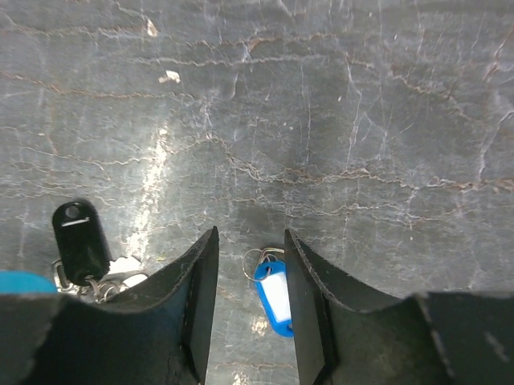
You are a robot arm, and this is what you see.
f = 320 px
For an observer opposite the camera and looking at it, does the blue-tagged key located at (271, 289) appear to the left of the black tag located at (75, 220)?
Yes.

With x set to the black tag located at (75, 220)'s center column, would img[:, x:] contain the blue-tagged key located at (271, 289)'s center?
Yes.

